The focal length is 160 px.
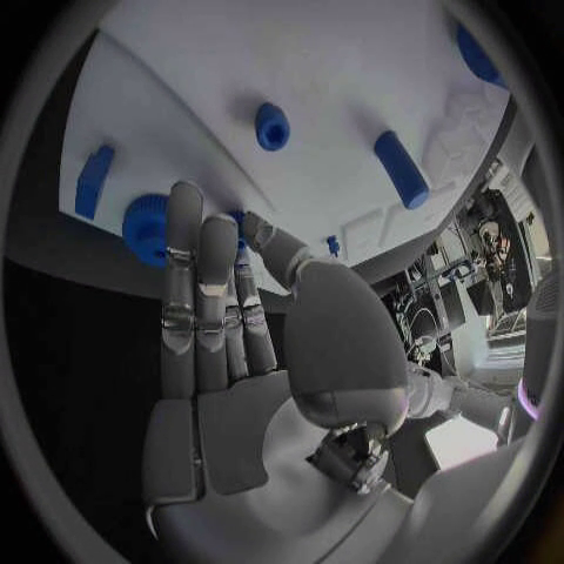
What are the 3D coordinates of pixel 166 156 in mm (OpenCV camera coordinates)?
(-61, -55, 63)

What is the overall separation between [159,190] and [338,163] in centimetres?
11.6

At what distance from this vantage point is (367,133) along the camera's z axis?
64mm

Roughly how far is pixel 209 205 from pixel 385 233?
23.2 cm

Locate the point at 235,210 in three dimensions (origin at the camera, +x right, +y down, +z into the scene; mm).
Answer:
(-33, -44, 116)

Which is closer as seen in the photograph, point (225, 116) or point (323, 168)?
point (225, 116)

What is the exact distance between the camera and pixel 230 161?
0.080 metres

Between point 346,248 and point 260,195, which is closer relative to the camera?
point 260,195

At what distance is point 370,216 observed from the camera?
154 millimetres

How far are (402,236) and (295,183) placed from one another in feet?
0.829

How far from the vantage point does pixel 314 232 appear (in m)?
0.167

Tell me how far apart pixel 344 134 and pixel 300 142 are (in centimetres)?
2.5

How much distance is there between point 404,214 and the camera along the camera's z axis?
15.8 centimetres

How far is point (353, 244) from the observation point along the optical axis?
8.03 inches

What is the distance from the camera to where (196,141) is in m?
0.064

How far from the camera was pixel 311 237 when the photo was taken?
0.177 metres

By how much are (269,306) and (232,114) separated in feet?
1.479

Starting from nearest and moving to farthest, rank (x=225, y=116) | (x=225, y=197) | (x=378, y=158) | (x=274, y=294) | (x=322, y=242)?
(x=225, y=116)
(x=378, y=158)
(x=225, y=197)
(x=322, y=242)
(x=274, y=294)

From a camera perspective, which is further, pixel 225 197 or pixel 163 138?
pixel 225 197

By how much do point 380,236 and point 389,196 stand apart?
90mm

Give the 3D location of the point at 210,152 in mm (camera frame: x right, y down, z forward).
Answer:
(-37, -57, 71)

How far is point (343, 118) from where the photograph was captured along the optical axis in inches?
2.25

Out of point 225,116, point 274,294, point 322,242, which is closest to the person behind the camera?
point 225,116
